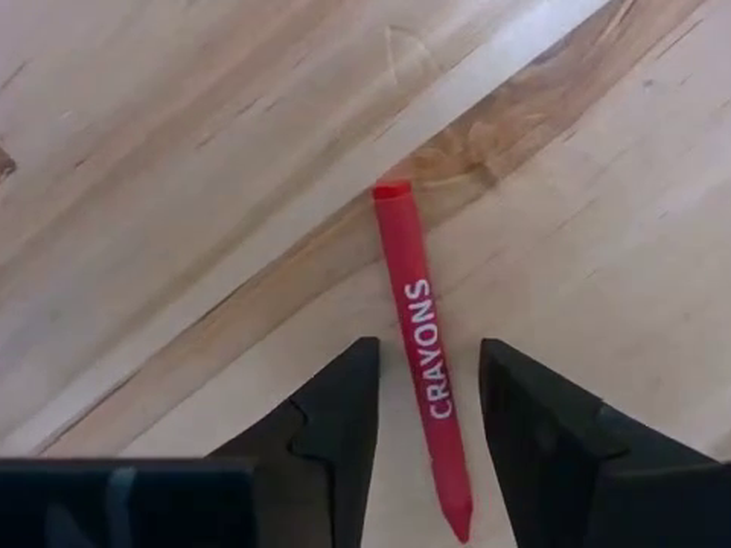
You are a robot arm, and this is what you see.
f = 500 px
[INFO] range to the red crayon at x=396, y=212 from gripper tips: 0.036 meters
